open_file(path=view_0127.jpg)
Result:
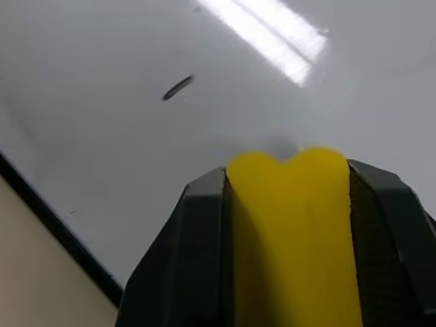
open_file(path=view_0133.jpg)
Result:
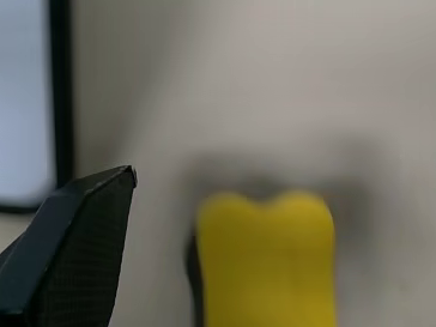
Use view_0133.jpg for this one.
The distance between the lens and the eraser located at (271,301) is 0.102 meters.
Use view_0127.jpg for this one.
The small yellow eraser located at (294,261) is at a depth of 0.088 meters.
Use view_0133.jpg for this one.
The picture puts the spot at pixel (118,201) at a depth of 0.093 meters.
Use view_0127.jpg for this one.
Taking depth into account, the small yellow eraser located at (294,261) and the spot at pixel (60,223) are 0.072 meters apart.
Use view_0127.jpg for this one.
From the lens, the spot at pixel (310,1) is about 0.123 meters away.
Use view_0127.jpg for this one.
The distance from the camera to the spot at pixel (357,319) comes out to 0.083 meters.
